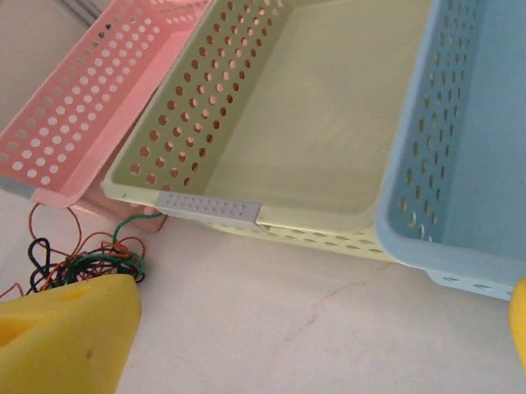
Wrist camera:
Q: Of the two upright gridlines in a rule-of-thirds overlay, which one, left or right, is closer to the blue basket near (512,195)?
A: Right.
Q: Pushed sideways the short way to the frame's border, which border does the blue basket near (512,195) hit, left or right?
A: Right.
